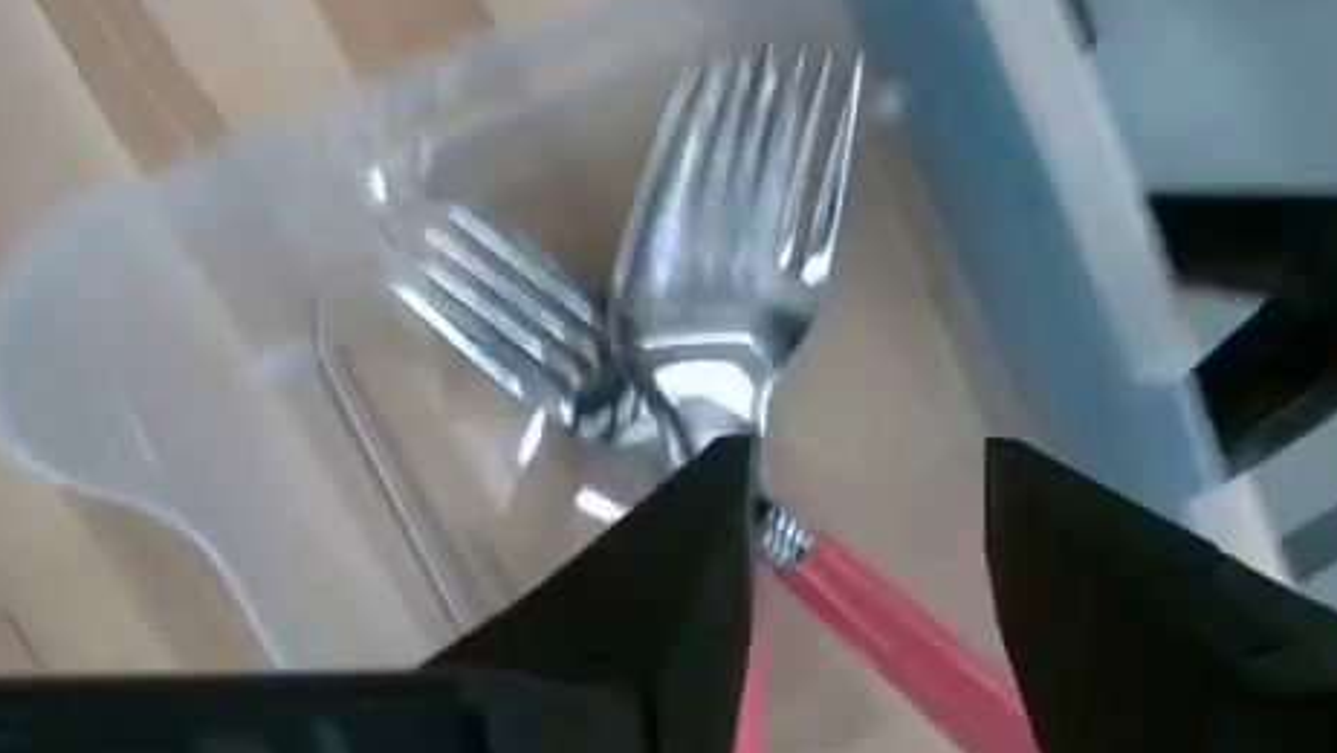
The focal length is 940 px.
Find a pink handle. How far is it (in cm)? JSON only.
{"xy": [950, 684], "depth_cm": 17.8}
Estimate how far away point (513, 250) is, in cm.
18.4
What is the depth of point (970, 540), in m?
0.205
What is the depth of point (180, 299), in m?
0.177
